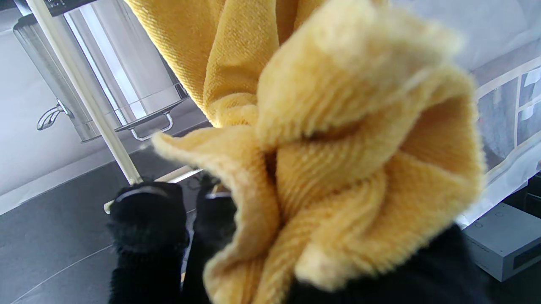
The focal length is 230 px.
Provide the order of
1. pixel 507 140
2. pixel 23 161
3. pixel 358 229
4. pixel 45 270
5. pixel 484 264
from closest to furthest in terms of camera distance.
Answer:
pixel 358 229
pixel 23 161
pixel 45 270
pixel 507 140
pixel 484 264

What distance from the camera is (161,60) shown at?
0.468 metres

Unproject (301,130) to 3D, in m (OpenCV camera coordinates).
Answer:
(0.009, -0.006, 0.054)

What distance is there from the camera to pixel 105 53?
1.495 ft

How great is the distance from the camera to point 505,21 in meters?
0.721

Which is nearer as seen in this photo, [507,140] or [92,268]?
[92,268]

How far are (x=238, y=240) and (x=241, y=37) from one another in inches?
3.19

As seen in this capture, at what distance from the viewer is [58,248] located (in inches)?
19.28

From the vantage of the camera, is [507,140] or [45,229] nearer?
[45,229]

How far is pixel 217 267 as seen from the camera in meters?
0.058

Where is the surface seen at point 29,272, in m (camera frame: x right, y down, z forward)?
(-0.486, 0.245, 0.468)

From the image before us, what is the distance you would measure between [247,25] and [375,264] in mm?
95

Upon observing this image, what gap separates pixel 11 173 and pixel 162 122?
0.296 metres

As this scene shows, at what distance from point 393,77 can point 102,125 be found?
0.333m

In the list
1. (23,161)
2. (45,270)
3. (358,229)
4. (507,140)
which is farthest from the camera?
(507,140)

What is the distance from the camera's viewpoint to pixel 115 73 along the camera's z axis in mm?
464

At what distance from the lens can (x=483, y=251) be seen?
6.067 ft

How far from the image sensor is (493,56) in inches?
29.34

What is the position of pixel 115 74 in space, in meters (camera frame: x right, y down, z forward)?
(-0.300, -0.164, 0.464)

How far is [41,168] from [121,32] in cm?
31.5

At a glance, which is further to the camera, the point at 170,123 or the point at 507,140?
the point at 507,140

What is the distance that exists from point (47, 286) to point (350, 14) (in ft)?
2.381

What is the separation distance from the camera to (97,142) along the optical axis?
48.3 cm
